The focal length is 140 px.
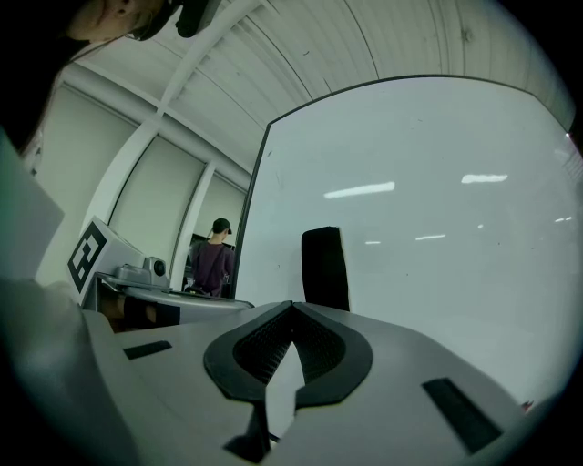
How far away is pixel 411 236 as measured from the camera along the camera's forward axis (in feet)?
0.456

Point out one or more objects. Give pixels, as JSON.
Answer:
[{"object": "eraser", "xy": [325, 268]}]

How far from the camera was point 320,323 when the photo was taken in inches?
2.84

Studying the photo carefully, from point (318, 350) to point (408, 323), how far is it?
0.129 m

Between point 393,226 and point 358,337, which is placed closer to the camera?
point 358,337

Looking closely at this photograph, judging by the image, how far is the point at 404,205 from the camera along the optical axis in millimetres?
151

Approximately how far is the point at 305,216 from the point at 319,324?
0.175m

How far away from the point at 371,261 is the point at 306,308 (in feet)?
0.369

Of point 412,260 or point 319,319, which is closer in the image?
point 319,319

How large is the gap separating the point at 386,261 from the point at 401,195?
0.093 metres

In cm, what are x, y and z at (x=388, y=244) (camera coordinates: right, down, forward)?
(12.1, 1.6, 15.3)

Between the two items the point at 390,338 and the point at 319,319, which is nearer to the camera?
the point at 390,338

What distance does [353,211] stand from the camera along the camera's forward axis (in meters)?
0.188

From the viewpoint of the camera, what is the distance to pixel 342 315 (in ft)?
0.262

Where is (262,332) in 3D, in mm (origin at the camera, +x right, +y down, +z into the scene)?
(-17, 59, 68)

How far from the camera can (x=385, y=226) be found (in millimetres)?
160

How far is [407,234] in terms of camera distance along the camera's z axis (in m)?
0.142

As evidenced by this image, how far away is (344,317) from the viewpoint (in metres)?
0.077
